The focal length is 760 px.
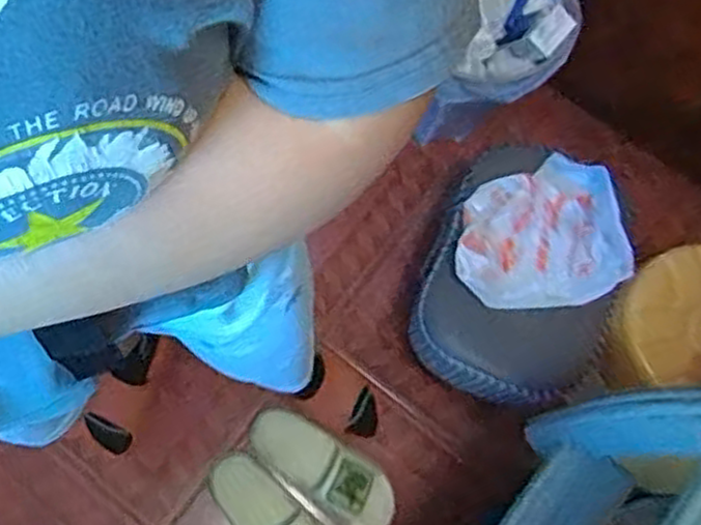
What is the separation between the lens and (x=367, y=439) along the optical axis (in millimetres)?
1231

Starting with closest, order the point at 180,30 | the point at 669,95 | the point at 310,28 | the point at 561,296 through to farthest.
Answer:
the point at 180,30 < the point at 310,28 < the point at 561,296 < the point at 669,95

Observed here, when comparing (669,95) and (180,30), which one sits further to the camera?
(669,95)

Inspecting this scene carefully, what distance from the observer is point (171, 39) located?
180 mm

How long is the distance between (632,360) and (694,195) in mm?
408

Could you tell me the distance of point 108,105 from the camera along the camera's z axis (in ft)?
0.583

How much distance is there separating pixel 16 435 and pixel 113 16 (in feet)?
2.123

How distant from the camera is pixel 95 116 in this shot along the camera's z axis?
0.177 meters

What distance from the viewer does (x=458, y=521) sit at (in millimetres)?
1182

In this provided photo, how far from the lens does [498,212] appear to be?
42.66 inches

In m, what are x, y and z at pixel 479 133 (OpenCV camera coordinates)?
(0.217, -0.228, 1.376)

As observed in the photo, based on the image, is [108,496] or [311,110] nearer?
[311,110]

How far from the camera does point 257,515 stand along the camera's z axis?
1115mm

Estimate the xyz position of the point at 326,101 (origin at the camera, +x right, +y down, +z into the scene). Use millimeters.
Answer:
(-9, -49, 231)

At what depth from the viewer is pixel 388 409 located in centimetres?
123.4

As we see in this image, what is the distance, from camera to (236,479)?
3.719 ft

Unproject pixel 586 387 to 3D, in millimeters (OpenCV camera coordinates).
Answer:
(303, 166, 1066)

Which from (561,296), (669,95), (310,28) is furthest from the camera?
(669,95)

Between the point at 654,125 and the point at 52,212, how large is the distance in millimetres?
1418

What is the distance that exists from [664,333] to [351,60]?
0.960 m

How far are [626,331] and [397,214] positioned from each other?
1.316 feet

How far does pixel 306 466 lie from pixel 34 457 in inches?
16.35
